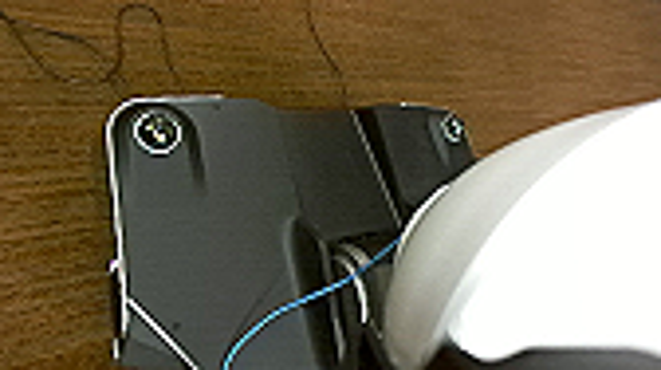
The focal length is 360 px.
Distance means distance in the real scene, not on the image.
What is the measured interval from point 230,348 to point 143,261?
13.6 centimetres

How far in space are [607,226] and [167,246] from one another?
1.337 feet

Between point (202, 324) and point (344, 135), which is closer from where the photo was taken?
point (202, 324)

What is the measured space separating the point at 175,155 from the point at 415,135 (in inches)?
16.68

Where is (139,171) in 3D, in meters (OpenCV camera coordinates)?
(-0.227, -0.016, 0.424)

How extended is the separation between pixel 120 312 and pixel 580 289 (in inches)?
16.72

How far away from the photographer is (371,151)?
2.142 feet

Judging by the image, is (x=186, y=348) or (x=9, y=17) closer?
(x=186, y=348)

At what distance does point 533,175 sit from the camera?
0.421 ft

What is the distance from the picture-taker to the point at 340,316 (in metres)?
0.423

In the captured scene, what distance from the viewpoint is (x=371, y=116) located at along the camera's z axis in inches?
25.90

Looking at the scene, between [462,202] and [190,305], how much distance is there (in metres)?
0.352

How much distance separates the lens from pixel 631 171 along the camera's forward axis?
0.130 meters

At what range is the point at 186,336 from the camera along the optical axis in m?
0.386

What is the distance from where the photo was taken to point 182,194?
43.8 cm

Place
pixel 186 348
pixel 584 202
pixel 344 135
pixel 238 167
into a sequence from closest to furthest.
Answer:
pixel 584 202, pixel 186 348, pixel 238 167, pixel 344 135

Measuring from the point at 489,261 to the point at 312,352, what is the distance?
14.35 inches

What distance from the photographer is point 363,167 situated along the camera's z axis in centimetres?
63.6

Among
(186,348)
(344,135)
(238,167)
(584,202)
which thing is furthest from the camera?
(344,135)

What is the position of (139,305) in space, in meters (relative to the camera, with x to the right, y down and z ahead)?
(-0.202, 0.127, 0.378)

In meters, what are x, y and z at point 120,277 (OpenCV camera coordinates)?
(-0.227, 0.100, 0.384)

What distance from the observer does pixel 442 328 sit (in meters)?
0.116
